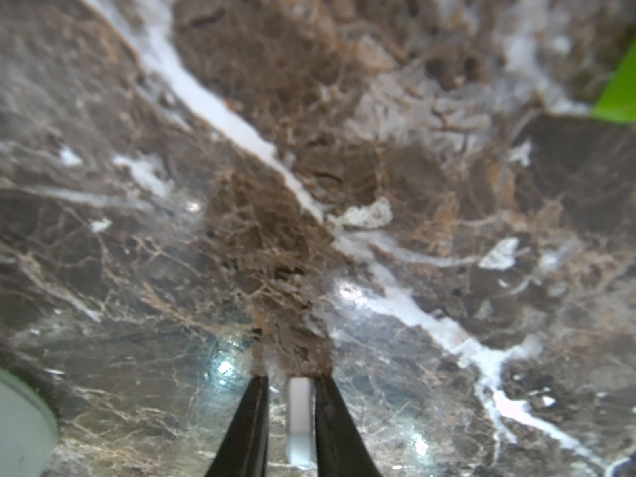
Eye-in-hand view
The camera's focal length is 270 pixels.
**please estimate depth for the small white plastic cap seen at (300,420)**
8.7cm

**What's the spatial distance between the small white plastic cap seen at (300,420) and the spot at (561,387)?**
9.6cm

**What's the z-distance of the spot at (561,387) from the camera?**
10.8cm

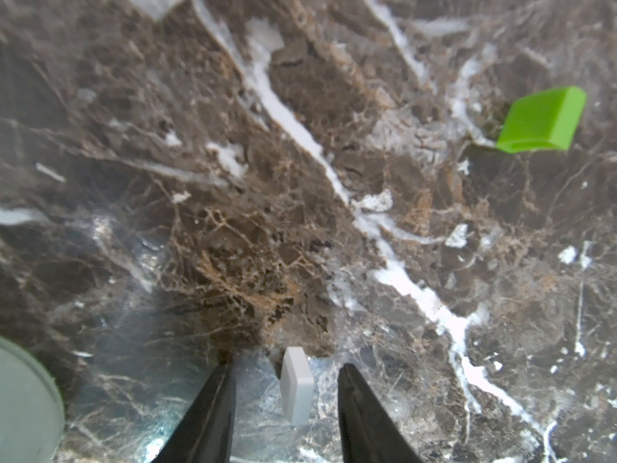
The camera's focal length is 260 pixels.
**please estimate depth for the small white cap seen at (295,385)**
8.4cm

**What's the spatial distance between the spot at (474,107) and the small white cap seen at (295,385)?**
11.0cm

**What's the z-distance of the spot at (474,107) from the camera?**
9.9cm

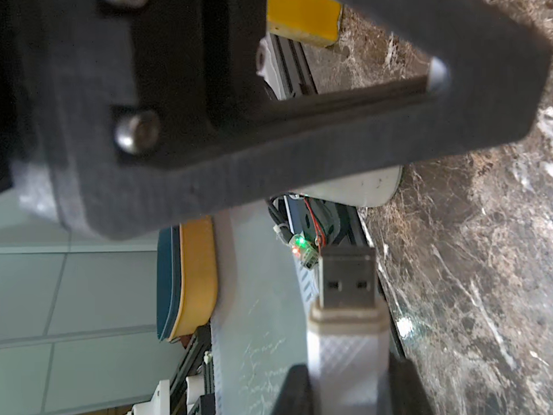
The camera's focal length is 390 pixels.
**please estimate depth for the white usb drive seen at (345,352)**
8.7cm

**What's the spatial distance between the white usb drive seen at (345,352) and the spot at (236,10)?**
7.3cm

**What's the z-distance of the spot at (464,375) from the camera?**
22.6cm

